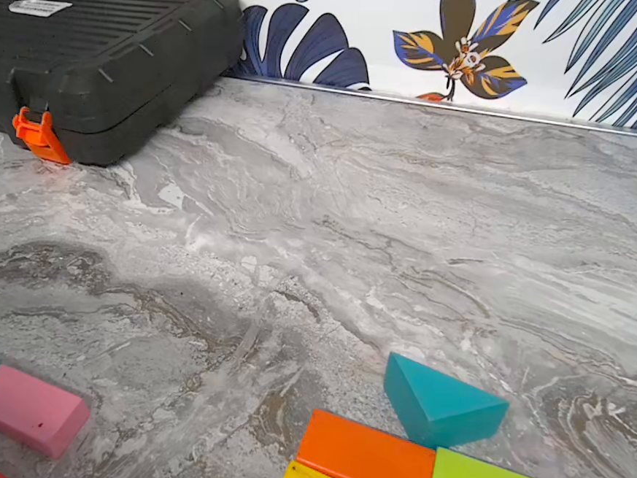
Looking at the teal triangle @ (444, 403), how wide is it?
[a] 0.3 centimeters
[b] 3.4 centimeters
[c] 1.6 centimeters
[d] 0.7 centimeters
b
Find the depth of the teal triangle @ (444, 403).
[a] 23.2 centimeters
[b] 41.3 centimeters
a
